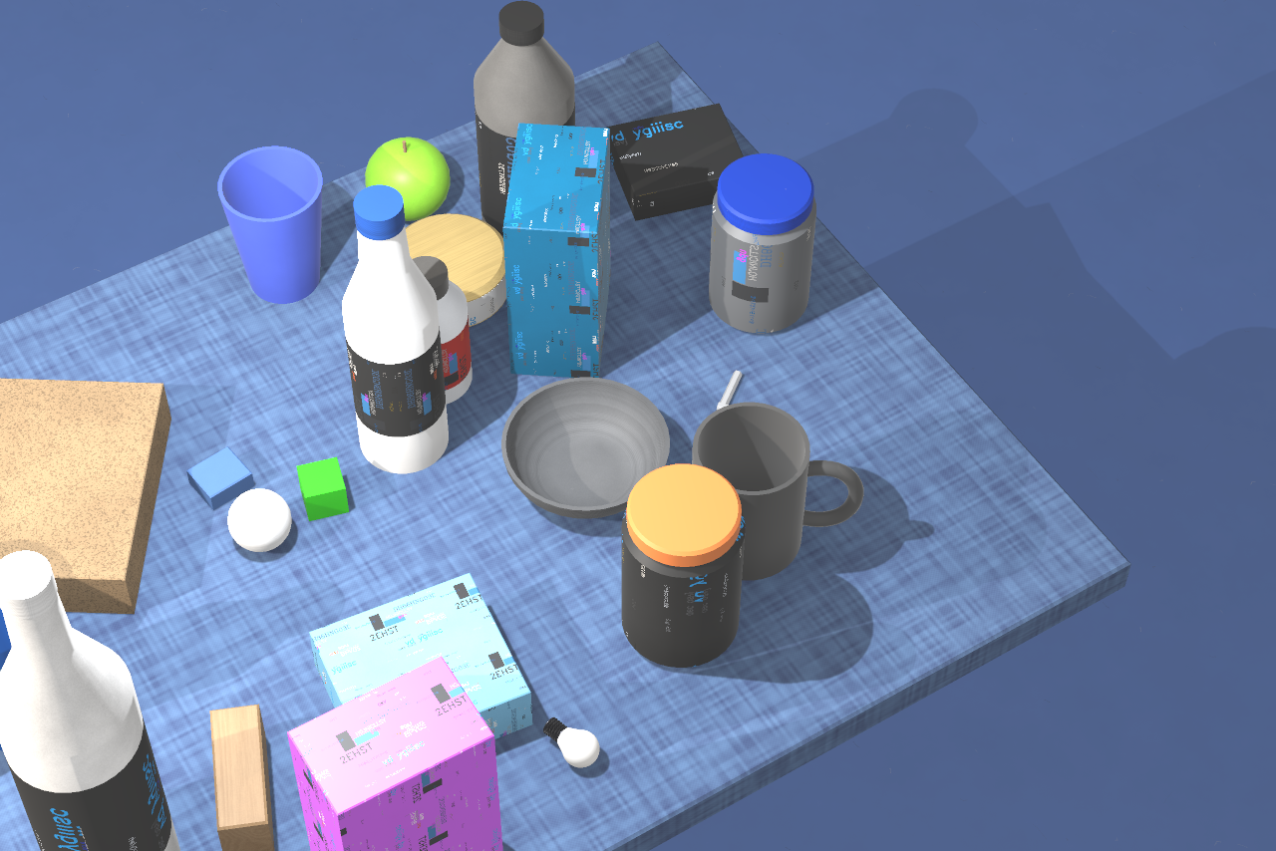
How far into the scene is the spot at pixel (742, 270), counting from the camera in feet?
5.5
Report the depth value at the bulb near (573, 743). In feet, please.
5.0
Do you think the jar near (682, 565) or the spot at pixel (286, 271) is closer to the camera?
jar near (682, 565)
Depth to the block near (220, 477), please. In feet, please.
5.4
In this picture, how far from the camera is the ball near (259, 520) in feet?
5.2
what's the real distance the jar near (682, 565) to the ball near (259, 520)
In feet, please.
1.0
